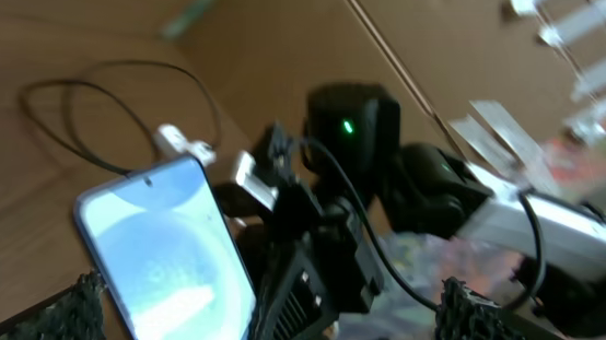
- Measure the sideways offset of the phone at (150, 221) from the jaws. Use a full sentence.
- The lateral offset of the phone from the gripper fingertips is 54 millimetres to the left.
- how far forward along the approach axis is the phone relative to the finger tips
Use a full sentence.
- The phone lies ahead of the gripper tips, along the gripper axis, by 61 millimetres.
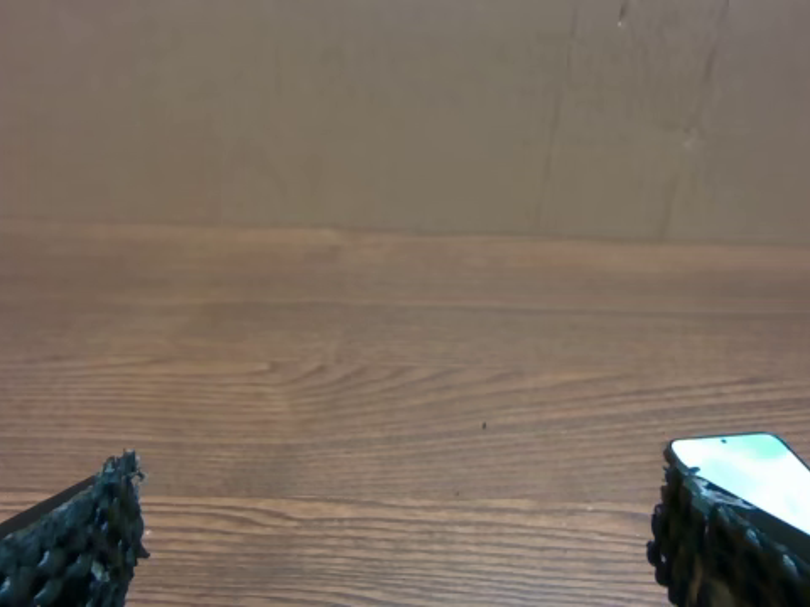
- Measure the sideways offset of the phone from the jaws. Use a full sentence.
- The lateral offset of the phone from the gripper fingertips is 203 millimetres to the right.
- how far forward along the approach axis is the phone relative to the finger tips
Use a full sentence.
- The phone lies ahead of the gripper tips, along the gripper axis, by 178 millimetres.
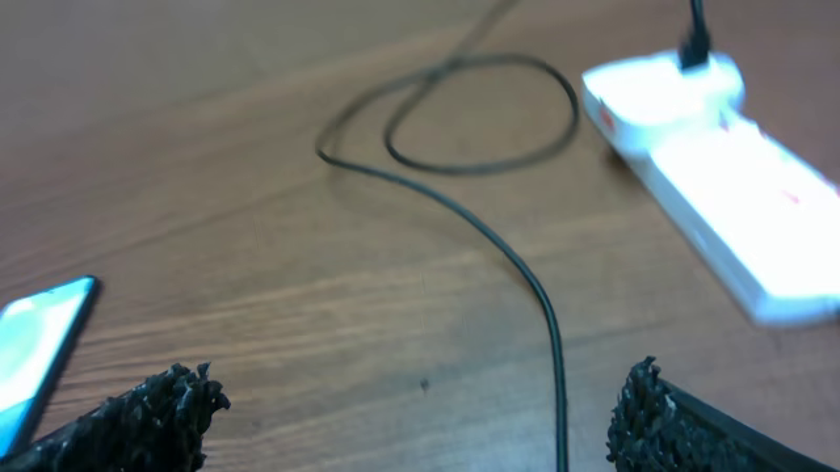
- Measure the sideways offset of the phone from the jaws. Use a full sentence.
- The lateral offset of the phone from the gripper fingertips is 268 millimetres to the left.
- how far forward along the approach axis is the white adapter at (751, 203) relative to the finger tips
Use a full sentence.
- The white adapter at (751, 203) lies ahead of the gripper tips, along the gripper axis, by 120 millimetres.
